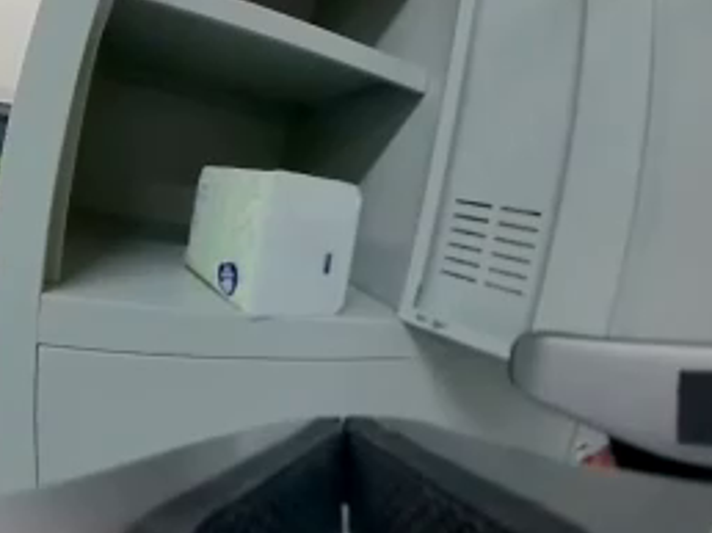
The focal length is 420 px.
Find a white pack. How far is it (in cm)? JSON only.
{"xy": [274, 238], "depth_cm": 25.0}
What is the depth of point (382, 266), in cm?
37.8
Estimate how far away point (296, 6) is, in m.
0.618
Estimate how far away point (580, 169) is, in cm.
23.6
